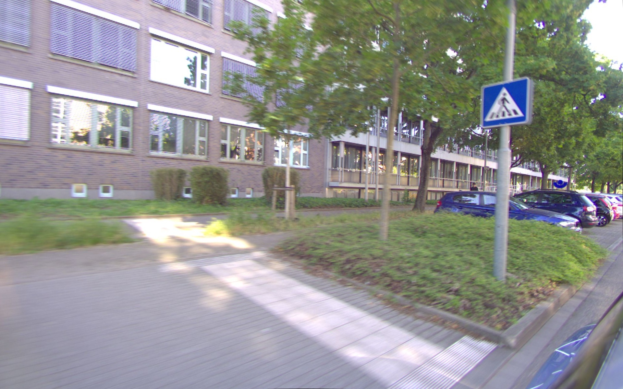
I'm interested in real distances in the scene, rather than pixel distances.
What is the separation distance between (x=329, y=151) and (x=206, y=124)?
957 cm

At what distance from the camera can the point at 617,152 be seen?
23.7 m

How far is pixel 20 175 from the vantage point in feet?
41.5

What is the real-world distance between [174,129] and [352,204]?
398 inches

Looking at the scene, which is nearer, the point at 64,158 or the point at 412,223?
the point at 412,223

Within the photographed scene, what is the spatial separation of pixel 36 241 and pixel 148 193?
10.5m

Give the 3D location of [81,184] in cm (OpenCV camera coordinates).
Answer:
(-987, -25, 1409)

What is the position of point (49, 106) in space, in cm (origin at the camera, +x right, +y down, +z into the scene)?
(-1052, -333, 1314)

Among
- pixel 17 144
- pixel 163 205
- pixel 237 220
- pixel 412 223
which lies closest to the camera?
pixel 412 223

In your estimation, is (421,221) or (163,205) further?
(163,205)

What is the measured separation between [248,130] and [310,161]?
5202mm

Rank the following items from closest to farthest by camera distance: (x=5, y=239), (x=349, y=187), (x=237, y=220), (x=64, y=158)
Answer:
(x=5, y=239) → (x=237, y=220) → (x=64, y=158) → (x=349, y=187)

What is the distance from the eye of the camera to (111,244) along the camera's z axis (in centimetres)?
623

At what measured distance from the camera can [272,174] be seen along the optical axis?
46.6 feet

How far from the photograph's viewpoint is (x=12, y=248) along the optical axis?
5400mm

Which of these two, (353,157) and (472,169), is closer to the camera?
(353,157)

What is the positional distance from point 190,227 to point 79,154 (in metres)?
8.84

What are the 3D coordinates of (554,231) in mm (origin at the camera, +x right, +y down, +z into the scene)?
(5330, 838, 6948)

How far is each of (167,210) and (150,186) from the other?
5571 millimetres

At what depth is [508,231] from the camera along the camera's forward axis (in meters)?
6.33

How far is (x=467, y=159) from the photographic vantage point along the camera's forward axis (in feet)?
123

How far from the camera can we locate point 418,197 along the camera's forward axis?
1528 cm

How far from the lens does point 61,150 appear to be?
13481 millimetres
